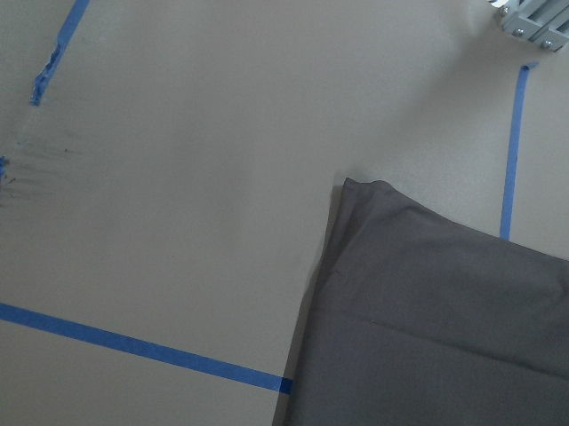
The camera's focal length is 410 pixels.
Prompt: Quick one: depth of point (171,172)?
Response: Approximately 316 mm

Prompt: Quick one: depth of point (3,395)?
Response: Approximately 259 mm

Prompt: Quick one: depth of point (180,106)?
Response: Approximately 330 mm

Prompt: Quick one: depth of point (136,62)?
Response: Approximately 332 mm

Prompt: Quick one: depth of point (148,161)?
Response: Approximately 314 mm

